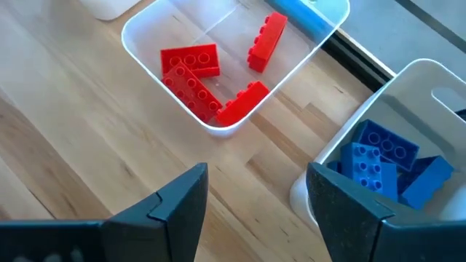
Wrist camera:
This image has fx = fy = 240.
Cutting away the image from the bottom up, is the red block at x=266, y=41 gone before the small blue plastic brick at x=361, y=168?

no

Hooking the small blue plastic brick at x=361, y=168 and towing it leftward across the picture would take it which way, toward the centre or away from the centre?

toward the centre

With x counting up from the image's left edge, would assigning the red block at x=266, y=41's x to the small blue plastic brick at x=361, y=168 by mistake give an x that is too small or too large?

too small

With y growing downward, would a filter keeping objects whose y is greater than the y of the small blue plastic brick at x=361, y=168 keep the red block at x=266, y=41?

no

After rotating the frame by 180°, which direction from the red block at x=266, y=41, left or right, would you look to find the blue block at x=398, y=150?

left

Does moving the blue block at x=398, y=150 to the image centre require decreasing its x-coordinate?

yes

